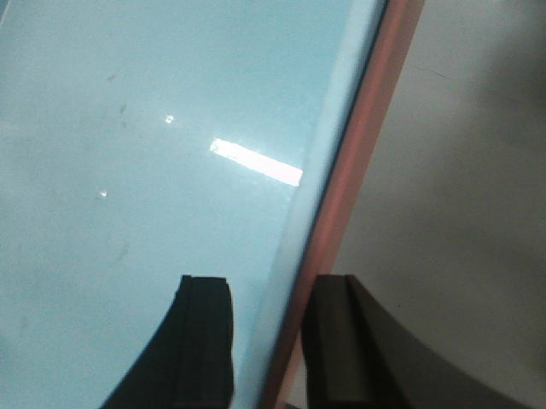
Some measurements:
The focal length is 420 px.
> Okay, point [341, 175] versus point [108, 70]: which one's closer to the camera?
point [341, 175]
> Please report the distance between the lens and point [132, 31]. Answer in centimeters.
21.0
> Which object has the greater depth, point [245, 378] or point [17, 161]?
point [17, 161]
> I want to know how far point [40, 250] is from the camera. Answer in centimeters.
22.4
